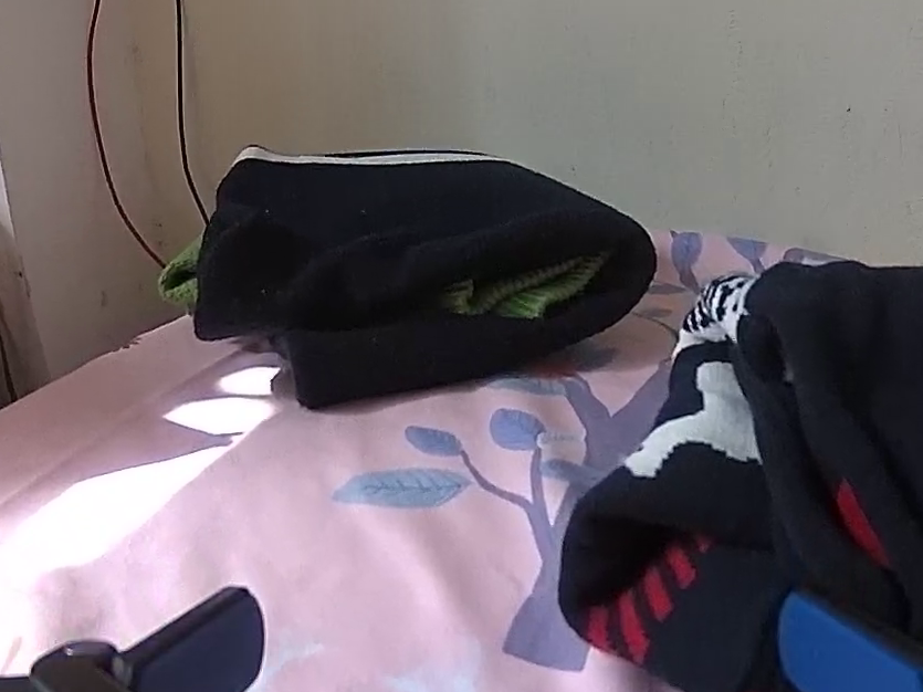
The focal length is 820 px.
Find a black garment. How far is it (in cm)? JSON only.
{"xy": [335, 259], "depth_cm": 34.4}
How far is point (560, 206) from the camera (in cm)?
37.5
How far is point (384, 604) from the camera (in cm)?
21.7
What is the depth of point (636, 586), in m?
0.178
